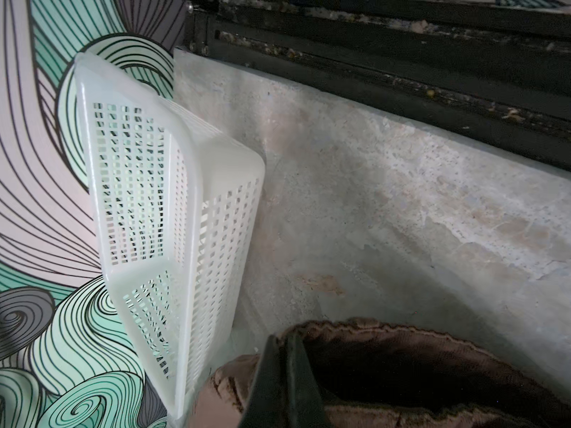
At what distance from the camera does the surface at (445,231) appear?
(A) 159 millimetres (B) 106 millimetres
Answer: (A)
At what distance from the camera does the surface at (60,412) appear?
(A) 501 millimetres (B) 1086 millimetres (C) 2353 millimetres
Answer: (A)
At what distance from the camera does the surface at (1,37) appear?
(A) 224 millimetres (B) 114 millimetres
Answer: (A)
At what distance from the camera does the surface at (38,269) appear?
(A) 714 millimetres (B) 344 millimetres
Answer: (B)
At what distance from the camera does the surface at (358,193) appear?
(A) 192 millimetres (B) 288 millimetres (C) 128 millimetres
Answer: (A)
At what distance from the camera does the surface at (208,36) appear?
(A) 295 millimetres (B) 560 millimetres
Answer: (A)
